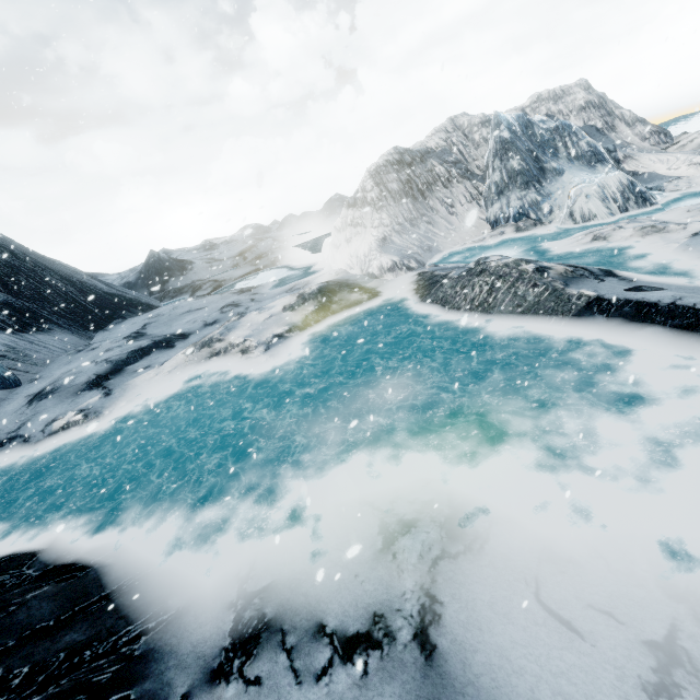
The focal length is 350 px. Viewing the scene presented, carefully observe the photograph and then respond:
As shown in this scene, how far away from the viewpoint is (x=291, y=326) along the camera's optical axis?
1270cm

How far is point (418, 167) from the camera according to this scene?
19.5m

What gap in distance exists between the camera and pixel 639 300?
24.2ft

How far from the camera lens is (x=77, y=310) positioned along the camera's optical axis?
22.3 m

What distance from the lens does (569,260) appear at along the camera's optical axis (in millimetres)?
11578

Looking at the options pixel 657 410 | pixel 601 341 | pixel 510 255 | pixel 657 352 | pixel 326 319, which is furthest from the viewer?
pixel 510 255

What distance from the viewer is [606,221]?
44.8 feet

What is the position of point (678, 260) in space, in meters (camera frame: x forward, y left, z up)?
(8.98, -8.44, 2.29)

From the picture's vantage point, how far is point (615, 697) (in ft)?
8.89

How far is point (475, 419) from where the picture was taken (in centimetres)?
626

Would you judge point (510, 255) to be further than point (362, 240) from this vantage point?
No

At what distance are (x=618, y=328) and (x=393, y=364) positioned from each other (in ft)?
15.5

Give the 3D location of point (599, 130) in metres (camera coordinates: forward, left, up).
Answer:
(20.05, -14.31, 12.56)

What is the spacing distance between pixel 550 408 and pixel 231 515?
5694 mm

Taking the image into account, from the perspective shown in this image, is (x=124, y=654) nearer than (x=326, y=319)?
Yes

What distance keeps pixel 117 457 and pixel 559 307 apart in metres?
11.4

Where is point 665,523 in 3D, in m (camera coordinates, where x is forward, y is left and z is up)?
(3.85, -3.47, -1.91)

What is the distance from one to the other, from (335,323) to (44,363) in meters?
15.1

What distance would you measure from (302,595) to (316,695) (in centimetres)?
105

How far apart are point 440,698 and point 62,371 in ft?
62.2

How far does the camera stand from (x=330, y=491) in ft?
18.3

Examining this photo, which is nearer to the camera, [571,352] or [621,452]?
[621,452]

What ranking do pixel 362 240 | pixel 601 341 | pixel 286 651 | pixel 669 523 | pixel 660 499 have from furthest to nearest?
pixel 362 240 → pixel 601 341 → pixel 660 499 → pixel 669 523 → pixel 286 651
